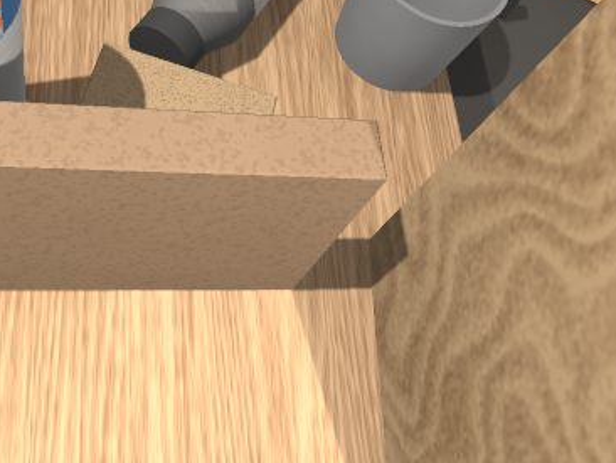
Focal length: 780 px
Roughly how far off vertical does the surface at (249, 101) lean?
90 deg
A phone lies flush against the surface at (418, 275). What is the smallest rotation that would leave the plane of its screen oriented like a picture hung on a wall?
0 deg
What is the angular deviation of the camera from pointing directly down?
29 deg
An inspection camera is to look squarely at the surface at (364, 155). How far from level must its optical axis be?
90 deg
